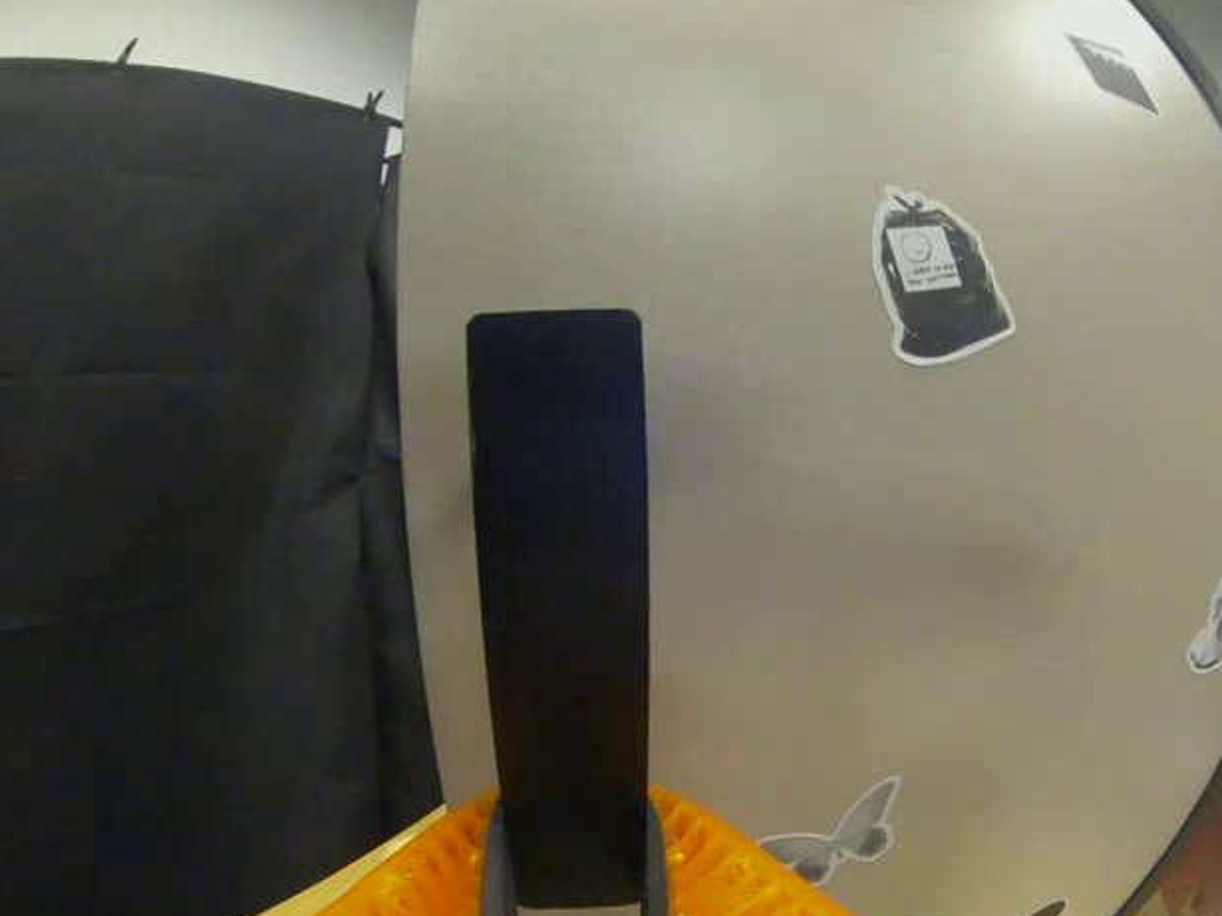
From where this photo was taken, how far away is the long black vertical handle at (547,356)? Roughly is fine. Tell me briefly. Answer: It's 10 centimeters away.
How wide must the gripper open to fit around the long black vertical handle at (547,356)? Roughly is fine. Tell me briefly. Answer: Looks like 3 centimeters.
